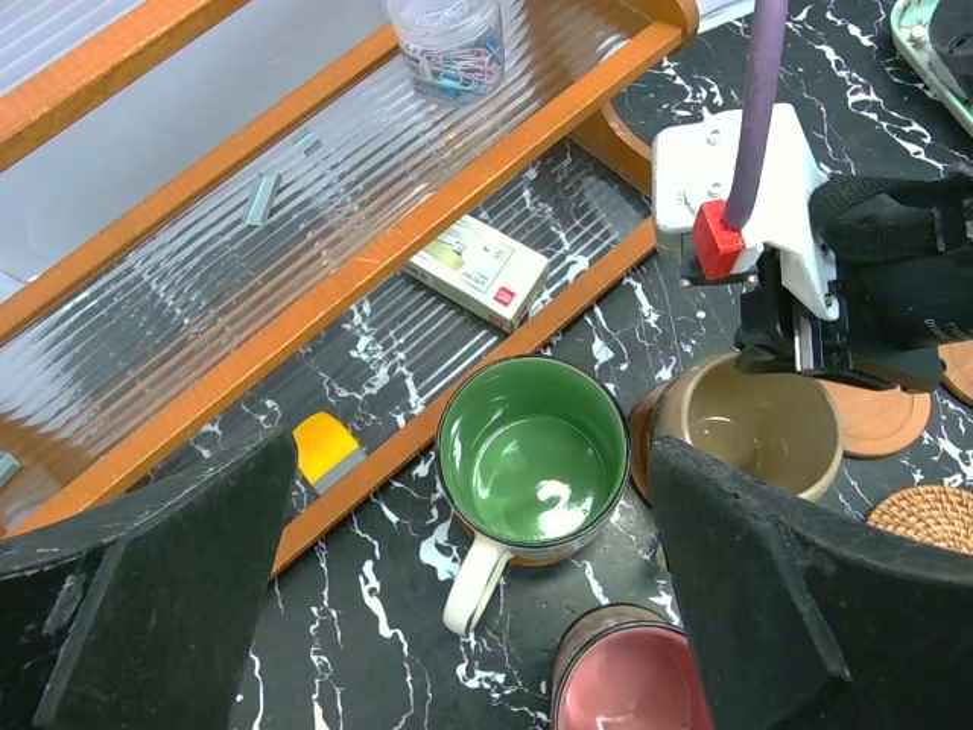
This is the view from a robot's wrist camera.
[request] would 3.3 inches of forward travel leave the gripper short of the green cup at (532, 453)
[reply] yes
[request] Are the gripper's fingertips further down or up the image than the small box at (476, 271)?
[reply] down
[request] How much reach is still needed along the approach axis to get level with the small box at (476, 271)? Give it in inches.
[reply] 10.1 inches
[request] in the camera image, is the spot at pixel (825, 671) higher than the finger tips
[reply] no
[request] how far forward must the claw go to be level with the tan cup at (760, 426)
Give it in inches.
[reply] 5.0 inches
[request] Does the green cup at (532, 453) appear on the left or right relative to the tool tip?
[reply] right
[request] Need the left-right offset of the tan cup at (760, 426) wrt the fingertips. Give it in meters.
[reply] right: 0.176 meters
